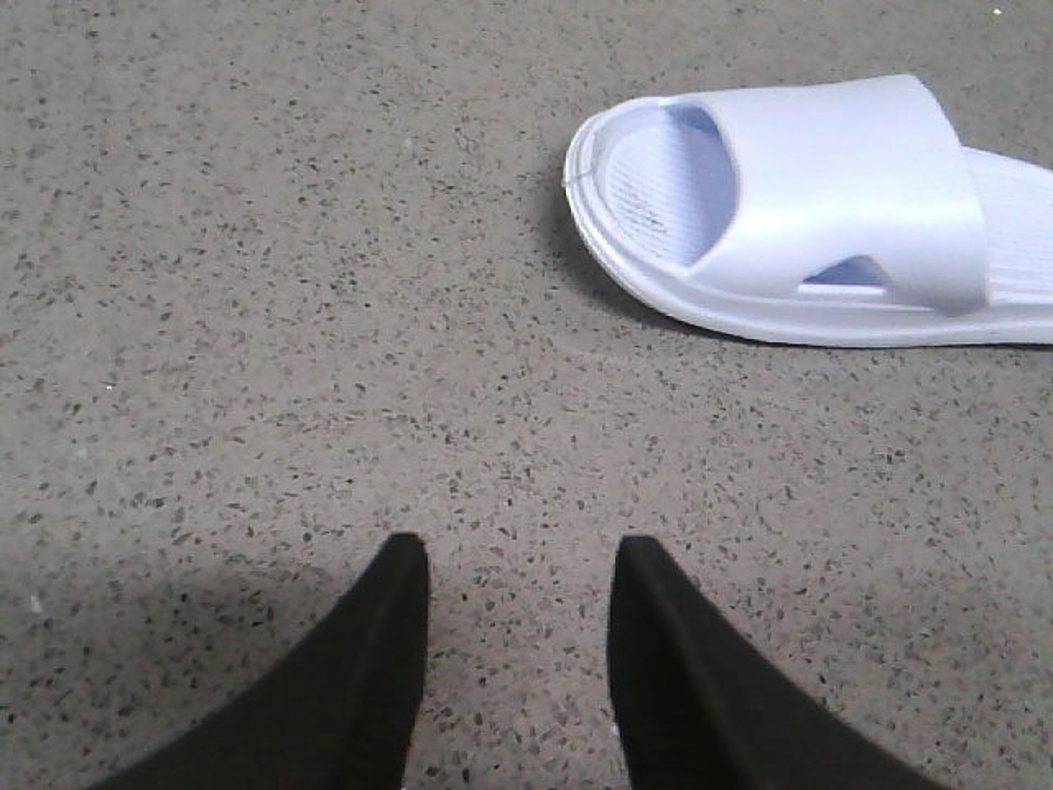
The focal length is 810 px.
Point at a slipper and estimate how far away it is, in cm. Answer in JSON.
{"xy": [820, 214], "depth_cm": 25.0}
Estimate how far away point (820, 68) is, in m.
0.38
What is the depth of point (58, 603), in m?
0.18
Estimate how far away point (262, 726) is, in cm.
6.7
